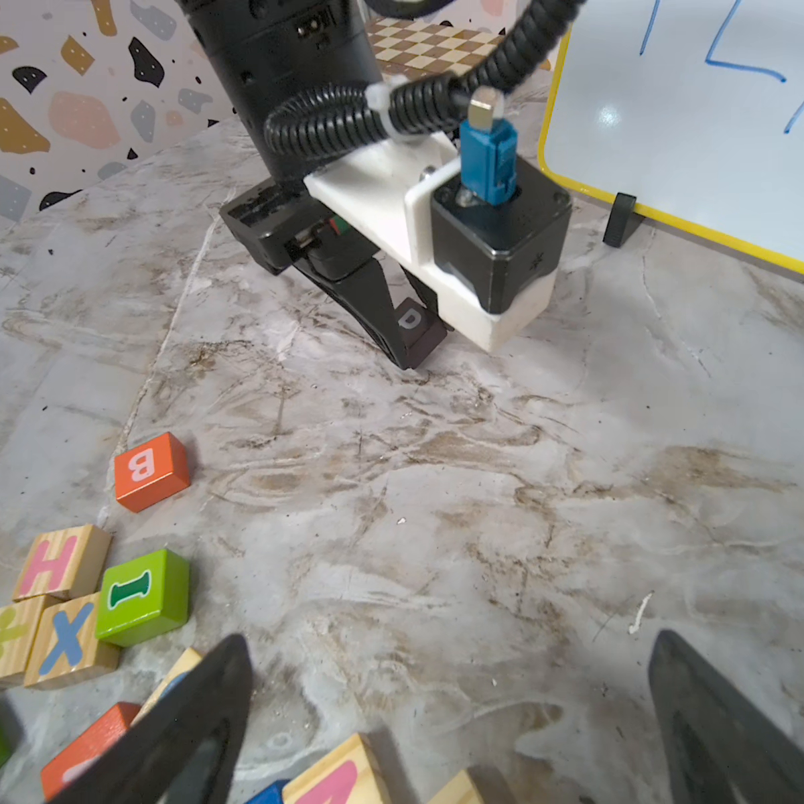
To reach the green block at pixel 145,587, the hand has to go left.
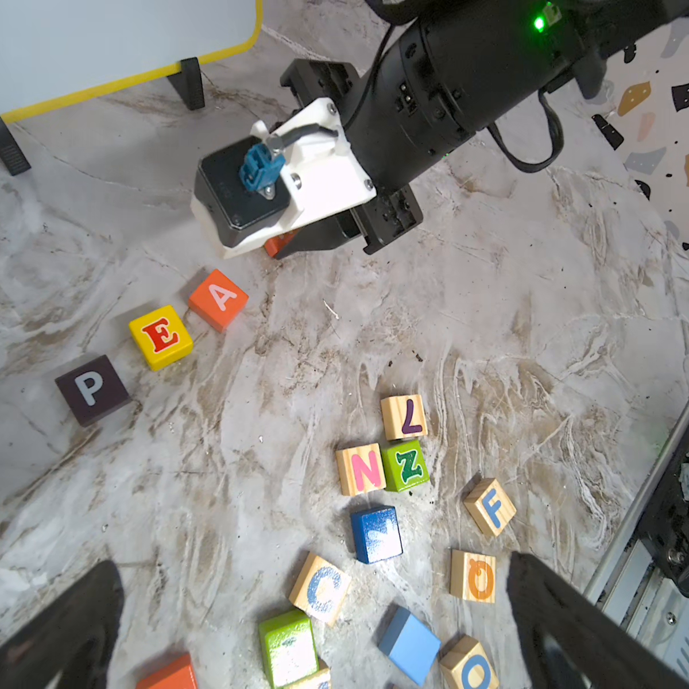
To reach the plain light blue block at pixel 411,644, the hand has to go right.
